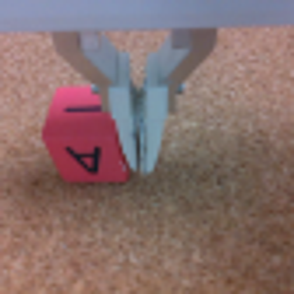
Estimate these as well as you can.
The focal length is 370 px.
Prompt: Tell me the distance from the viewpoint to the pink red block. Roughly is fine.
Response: 6 inches

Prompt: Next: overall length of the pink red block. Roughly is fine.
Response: 2 inches

